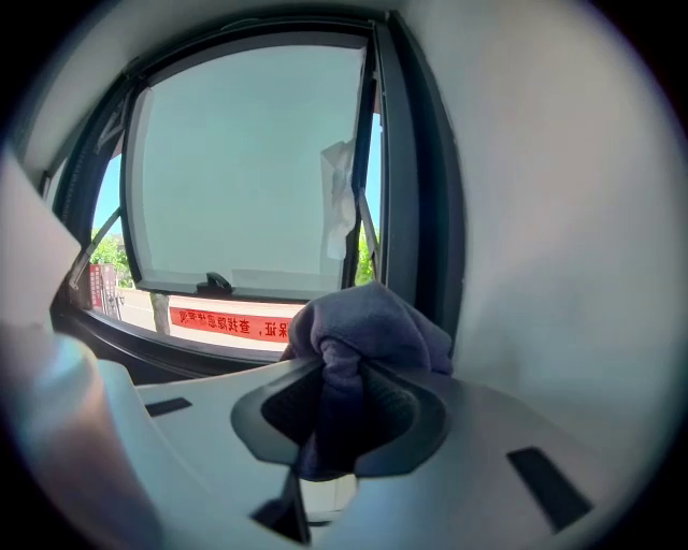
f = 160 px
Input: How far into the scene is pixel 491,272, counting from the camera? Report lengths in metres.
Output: 0.087 metres
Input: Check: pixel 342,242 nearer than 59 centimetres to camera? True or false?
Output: true
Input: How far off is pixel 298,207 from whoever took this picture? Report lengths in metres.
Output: 0.380 metres
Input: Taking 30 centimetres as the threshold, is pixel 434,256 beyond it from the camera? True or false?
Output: false
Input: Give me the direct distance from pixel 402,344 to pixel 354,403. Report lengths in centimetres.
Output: 5.1 centimetres
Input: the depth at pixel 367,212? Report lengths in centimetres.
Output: 28.6 centimetres
